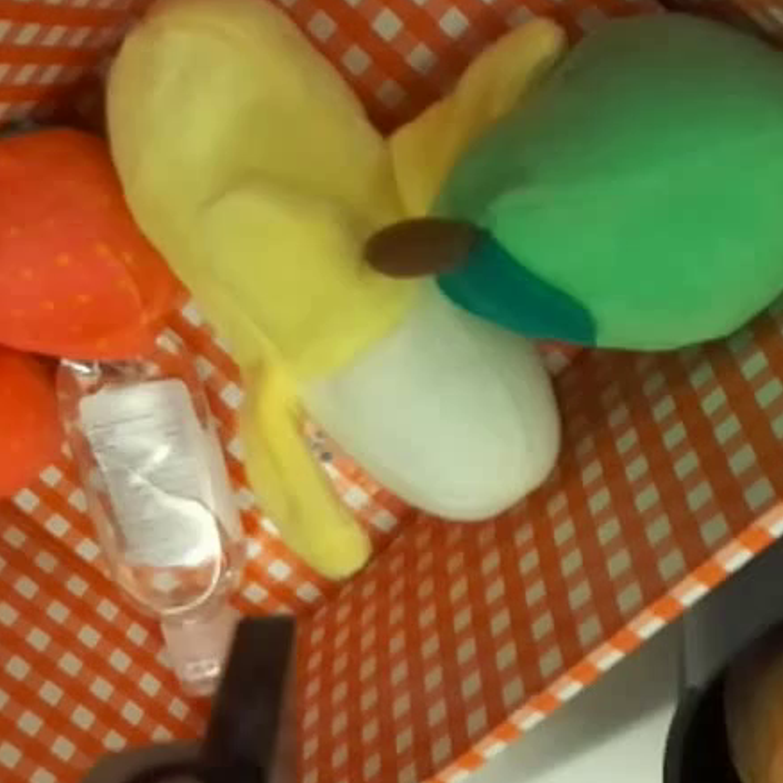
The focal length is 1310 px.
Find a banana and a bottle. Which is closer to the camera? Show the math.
Banana: pixel (294, 261), depth ≈ 24.9 cm
Bottle: pixel (161, 485), depth ≈ 33.6 cm
Depths: 24.9 < 33.6
Closer: banana
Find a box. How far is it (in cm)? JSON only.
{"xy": [653, 478], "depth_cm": 26.7}
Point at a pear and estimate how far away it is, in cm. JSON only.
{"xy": [669, 183], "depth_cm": 23.2}
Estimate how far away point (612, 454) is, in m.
0.284
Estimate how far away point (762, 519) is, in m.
0.234
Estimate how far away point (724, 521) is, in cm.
24.1
